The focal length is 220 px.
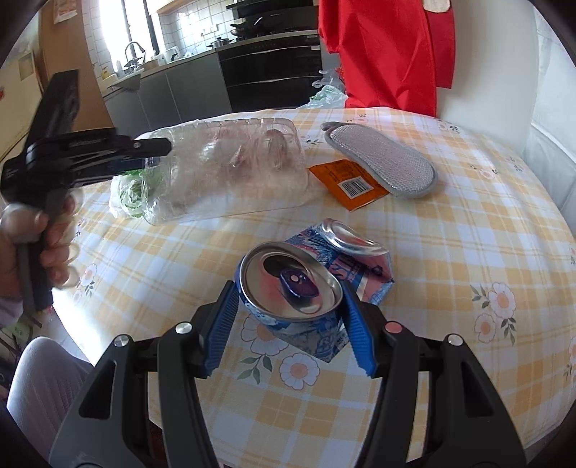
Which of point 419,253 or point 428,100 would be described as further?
point 428,100

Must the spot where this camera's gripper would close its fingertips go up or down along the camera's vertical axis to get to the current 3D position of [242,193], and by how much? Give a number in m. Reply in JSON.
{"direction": "up", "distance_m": 0.074}

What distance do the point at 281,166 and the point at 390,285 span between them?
16.0cm

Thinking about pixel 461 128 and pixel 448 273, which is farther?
pixel 461 128

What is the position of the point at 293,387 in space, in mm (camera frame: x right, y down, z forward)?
(3, 105, 120)

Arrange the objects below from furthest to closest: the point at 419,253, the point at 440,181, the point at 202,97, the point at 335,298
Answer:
the point at 202,97 > the point at 440,181 > the point at 419,253 > the point at 335,298

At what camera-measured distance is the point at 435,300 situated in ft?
0.47

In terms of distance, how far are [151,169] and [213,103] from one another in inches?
83.91

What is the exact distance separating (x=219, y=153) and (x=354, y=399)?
0.24 meters

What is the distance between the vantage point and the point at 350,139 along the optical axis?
10.51 inches

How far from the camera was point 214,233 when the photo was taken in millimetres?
226

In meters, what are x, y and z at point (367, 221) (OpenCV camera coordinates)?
(0.078, -0.009, 0.211)

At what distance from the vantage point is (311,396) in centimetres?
11.5

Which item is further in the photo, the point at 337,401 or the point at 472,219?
the point at 472,219

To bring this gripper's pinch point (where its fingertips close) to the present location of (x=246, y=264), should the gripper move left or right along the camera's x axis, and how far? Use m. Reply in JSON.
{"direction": "left", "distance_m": 0.022}

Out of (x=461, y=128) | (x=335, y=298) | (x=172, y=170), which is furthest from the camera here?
(x=461, y=128)

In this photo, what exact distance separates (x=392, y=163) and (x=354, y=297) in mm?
203

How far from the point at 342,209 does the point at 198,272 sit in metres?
0.16

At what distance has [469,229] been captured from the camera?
18.2 centimetres

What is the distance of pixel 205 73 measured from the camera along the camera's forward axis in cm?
159.9

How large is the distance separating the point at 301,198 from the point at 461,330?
0.21 metres

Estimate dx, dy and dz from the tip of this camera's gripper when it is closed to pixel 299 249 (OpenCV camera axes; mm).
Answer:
(5, -25, 2)

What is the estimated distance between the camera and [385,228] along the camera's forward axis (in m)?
0.20

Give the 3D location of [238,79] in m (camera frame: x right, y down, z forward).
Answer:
(-0.456, -1.376, 1.634)

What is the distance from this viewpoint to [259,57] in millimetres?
1441

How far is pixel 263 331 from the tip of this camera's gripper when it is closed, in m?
0.05

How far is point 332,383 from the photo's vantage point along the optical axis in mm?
119
